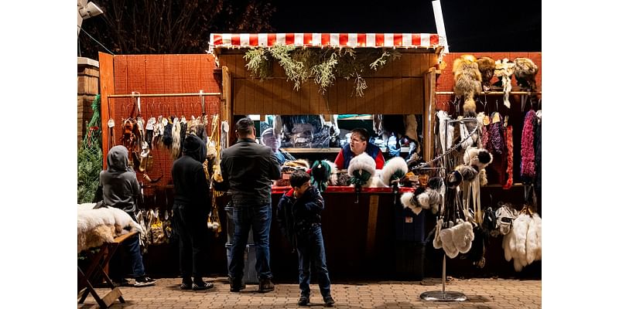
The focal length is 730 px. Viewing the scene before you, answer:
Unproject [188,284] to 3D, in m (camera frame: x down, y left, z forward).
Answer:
(1.45, 1.35, 8.13)

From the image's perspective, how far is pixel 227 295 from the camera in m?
7.74

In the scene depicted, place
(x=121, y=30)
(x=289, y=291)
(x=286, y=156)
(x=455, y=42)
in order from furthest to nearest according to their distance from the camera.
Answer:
1. (x=121, y=30)
2. (x=455, y=42)
3. (x=286, y=156)
4. (x=289, y=291)

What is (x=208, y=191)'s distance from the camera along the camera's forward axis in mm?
8125

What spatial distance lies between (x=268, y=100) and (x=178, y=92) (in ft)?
3.75

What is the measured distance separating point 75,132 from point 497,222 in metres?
5.34

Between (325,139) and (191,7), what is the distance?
12.8 m

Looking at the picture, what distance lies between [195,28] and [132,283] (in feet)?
48.0

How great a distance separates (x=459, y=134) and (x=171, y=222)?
11.9 ft

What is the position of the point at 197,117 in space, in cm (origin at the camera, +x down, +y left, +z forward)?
(-46, 140, 914)

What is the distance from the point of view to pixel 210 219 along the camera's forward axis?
29.0 ft

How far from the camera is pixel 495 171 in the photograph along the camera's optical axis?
898cm

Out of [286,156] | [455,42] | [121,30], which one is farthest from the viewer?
[121,30]

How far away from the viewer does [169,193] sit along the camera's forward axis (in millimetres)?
9172

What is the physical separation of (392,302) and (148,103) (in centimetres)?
404

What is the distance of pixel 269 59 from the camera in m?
8.94

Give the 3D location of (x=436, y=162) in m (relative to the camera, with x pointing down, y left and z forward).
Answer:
(0.10, -1.52, 8.73)

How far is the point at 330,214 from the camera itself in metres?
8.72

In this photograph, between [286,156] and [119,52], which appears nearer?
[286,156]

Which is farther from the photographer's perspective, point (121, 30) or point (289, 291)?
point (121, 30)

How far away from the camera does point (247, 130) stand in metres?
7.85

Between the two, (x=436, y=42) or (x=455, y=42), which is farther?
(x=455, y=42)

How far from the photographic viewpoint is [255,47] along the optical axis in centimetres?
858
